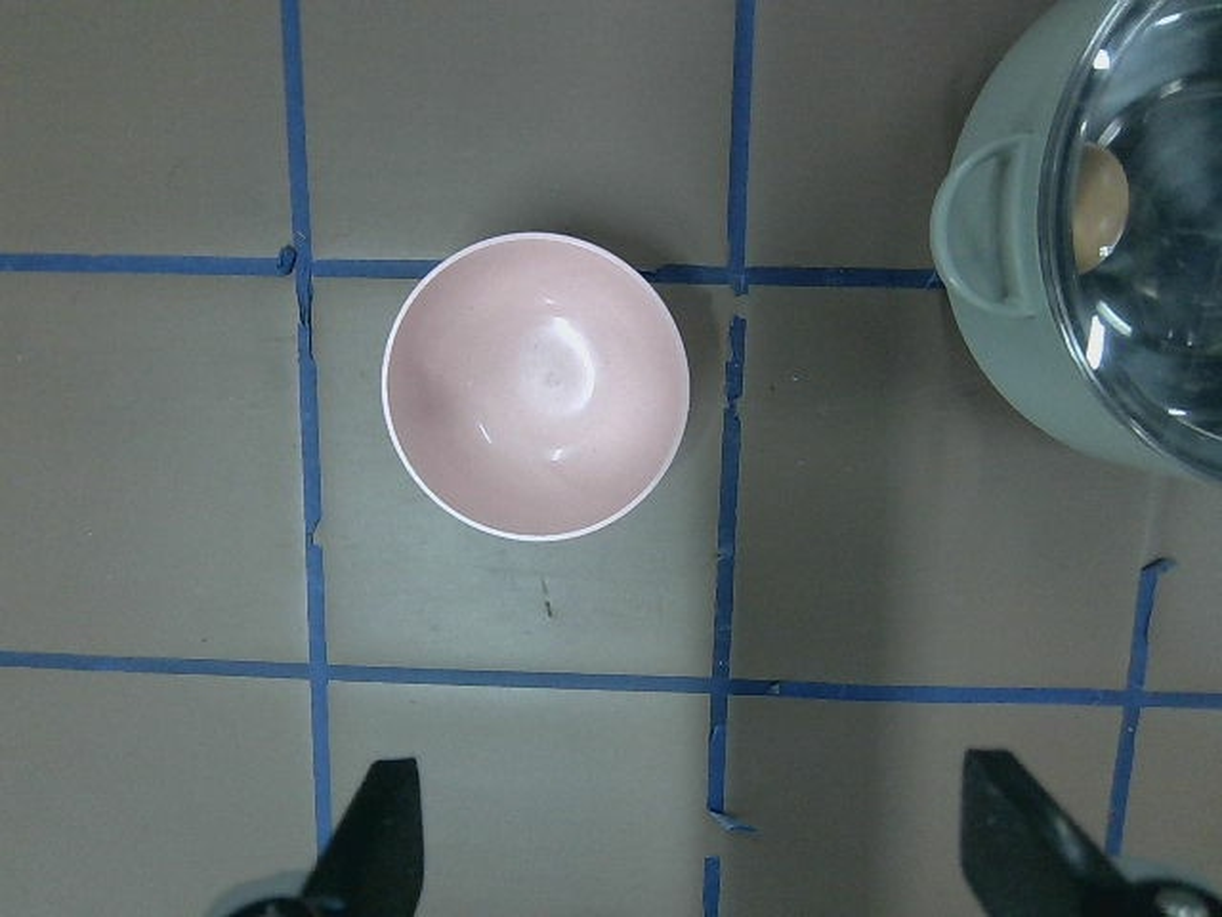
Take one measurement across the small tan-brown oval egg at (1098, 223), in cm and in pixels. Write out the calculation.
Real size: about 5.1 cm
Edges: (1092, 268), (1109, 152)
Apparent size = sqrt((1109 - 1092)^2 + (268 - 152)^2) = 117 px
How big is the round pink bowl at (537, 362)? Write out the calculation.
Real size: about 14.8 cm
Edges: (382, 386), (688, 386)
Apparent size = 688 - 382 = 306 px
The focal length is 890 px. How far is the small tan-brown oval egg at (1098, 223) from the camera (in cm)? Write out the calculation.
Depth = focal length * real size / apparent size = 890 * 5.1 / 117 = 38.8 cm
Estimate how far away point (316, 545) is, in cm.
51.5
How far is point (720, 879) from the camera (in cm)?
54.5
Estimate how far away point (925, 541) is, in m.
0.501
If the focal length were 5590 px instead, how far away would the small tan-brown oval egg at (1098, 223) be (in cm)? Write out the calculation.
Depth = focal length * real size / apparent size = 5590 * 5.1 / 117 = 243.7 cm
